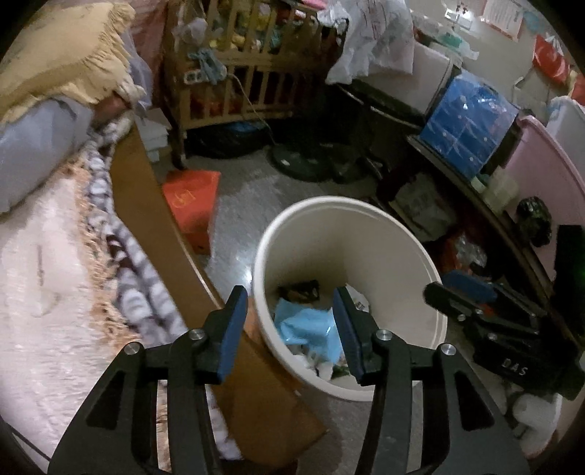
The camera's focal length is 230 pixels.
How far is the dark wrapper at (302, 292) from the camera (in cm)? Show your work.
Physical size ≈ 9.0 cm
Opposite edges: (278, 296), (319, 290)
Size in pixels = √((319 - 278)² + (296 - 290)²) = 41 px
Distance = focal length · physical size / size in pixels = 230 · 9.0 / 41 = 50.5 cm
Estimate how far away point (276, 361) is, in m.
0.178
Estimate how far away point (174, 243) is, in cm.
21.6
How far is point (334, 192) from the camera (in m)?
1.083
